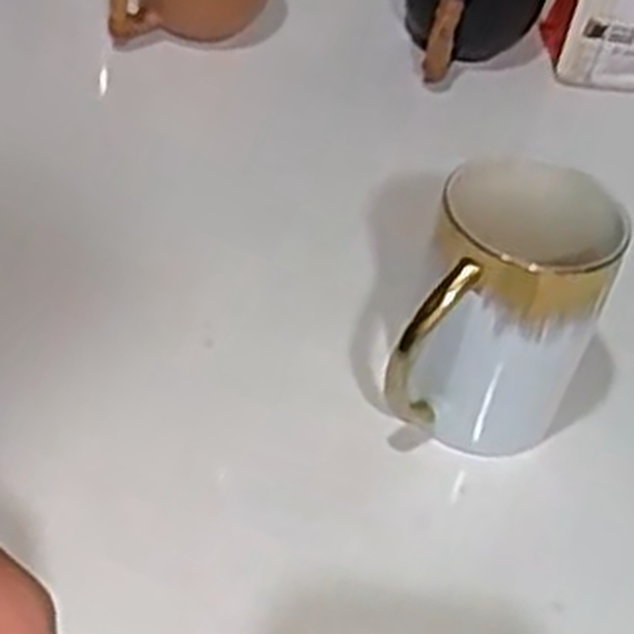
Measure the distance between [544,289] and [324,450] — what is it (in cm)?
11.9

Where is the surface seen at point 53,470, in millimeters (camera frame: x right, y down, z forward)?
(-105, 61, 500)

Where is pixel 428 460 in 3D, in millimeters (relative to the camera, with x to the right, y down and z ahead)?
(46, 59, 520)

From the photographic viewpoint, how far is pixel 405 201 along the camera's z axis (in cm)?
62.9

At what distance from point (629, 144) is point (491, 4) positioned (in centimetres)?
11.9

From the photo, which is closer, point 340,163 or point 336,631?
point 336,631

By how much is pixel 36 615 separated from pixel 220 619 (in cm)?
15.1

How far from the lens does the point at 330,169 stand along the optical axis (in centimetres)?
66.4

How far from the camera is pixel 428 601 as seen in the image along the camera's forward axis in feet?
1.549

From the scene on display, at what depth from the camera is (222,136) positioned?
0.688 meters

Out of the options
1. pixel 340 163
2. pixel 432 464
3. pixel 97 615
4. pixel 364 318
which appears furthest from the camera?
pixel 340 163

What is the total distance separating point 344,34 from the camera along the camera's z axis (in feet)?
2.551

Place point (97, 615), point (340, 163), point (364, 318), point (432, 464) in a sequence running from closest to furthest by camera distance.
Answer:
point (97, 615)
point (432, 464)
point (364, 318)
point (340, 163)

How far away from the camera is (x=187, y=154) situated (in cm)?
67.8

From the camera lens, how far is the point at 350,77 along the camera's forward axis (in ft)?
2.414

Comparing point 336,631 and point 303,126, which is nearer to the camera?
point 336,631

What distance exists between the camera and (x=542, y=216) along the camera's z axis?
1.664 feet

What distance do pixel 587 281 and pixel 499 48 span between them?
0.323 metres

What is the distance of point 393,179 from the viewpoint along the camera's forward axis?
0.650m

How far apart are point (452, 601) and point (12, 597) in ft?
0.688

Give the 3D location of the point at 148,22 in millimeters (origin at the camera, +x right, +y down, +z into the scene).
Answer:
(-96, -167, 704)

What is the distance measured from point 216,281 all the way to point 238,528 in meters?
0.158
